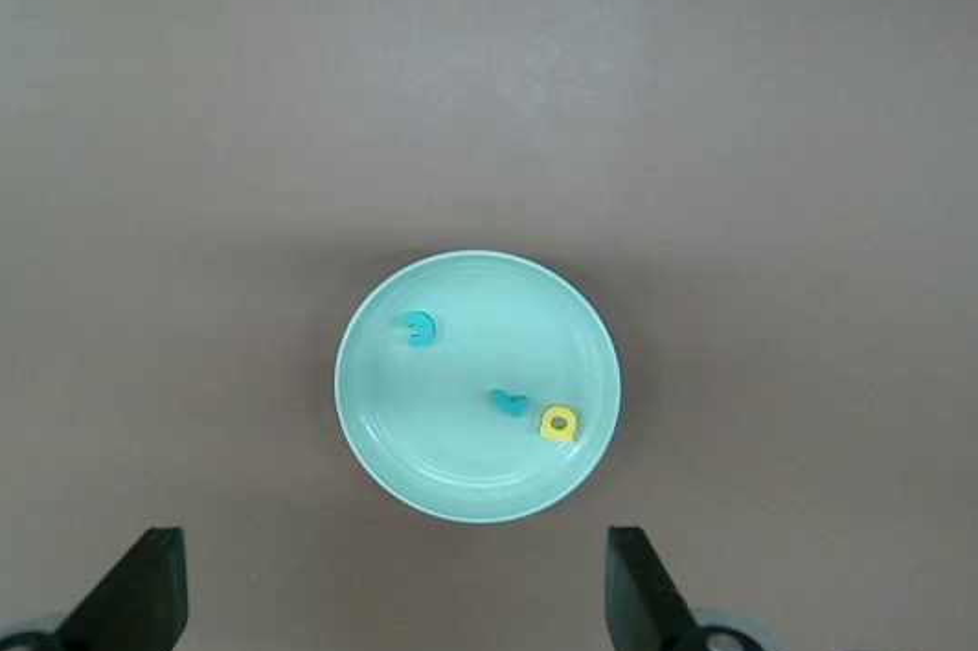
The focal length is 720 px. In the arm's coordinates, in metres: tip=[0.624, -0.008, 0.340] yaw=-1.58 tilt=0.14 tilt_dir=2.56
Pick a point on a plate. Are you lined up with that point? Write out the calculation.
Plate: pixel (471, 357)
Going straight down, the gripper lands at: (464, 265)
Offset right in the picture ≈ 0.004 m
Offset up in the picture ≈ -0.070 m
Picture right, in the arm's axes = (cos(yaw), sin(yaw)) = (cos(-1.58), sin(-1.58)) = (-0.009, -1.000)
Picture up, in the arm's axes = (-sin(yaw), cos(yaw)) = (1.000, -0.009)
Move = offset right × picture right + offset up × picture up = 0.004 × (-0.009, -1.000) + (-0.070) × (1.000, -0.009) = (-0.070, -0.003) m
Goal = tip + move = (0.624, -0.008) + (-0.070, -0.003) = (0.554, -0.011) m
Distance to move = √((-0.070)² + (-0.003)²) = 0.070 m
Lined up (within 0.02 m)? 0.070 ≥ 0.02, so no
